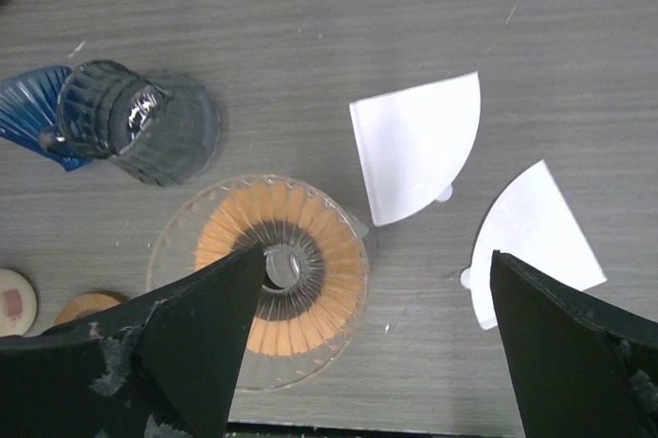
Question: How wide does the hand have to open to take the white fan-shaped paper coffee filter seen at (x=414, y=124) in centimetres? Digits only.
Answer: 10.6

Question: How far is the white fan-shaped paper coffee filter seen at (x=414, y=124) to the blue cone dripper seen at (x=18, y=101) in centimetres? Digits only.
Answer: 34.6

Question: How far is the white fan-shaped paper coffee filter seen at (x=414, y=124) from where the picture was taken in centimetres? Digits only.
Answer: 37.7

